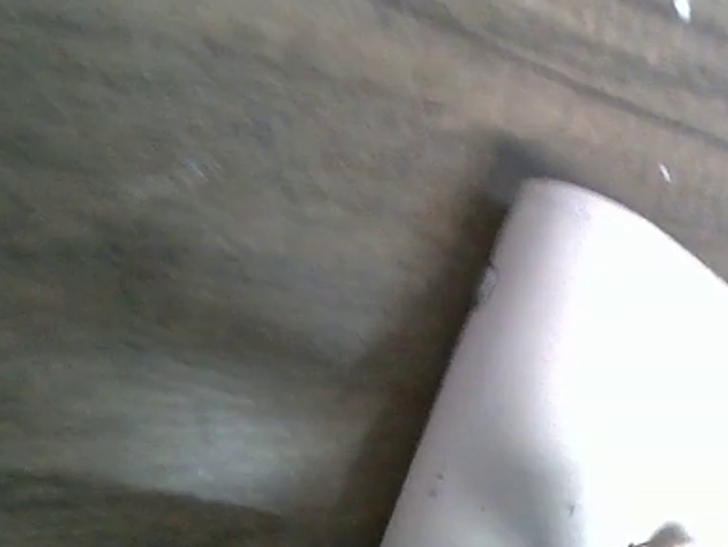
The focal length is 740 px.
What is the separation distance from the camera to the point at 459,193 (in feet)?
0.349

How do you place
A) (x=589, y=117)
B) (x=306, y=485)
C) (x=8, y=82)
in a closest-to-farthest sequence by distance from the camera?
(x=8, y=82) < (x=306, y=485) < (x=589, y=117)

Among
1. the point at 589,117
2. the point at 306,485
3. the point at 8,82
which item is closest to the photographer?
the point at 8,82

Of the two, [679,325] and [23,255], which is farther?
[679,325]

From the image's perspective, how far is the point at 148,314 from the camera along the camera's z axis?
0.275 ft

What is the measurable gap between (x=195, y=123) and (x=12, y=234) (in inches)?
0.86

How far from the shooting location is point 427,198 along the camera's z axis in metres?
0.104

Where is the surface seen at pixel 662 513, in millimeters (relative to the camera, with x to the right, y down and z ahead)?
(47, 38, 110)

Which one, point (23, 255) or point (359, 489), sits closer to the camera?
point (23, 255)

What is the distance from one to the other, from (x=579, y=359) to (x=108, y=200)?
60 mm

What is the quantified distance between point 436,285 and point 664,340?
0.035 metres

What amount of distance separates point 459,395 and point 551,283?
19 millimetres

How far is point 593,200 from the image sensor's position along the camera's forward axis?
0.099m

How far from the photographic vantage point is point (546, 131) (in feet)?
0.378

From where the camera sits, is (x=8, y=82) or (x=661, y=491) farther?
(x=661, y=491)

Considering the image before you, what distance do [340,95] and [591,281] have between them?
0.041 metres

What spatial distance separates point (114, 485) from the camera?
83 millimetres

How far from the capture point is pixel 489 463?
0.302ft

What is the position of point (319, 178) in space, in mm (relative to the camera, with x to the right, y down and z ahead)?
(-5, -12, 94)

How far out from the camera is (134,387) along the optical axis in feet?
0.274

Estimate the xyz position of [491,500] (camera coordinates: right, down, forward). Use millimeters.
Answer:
(16, 29, 92)

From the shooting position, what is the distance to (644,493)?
0.106 meters
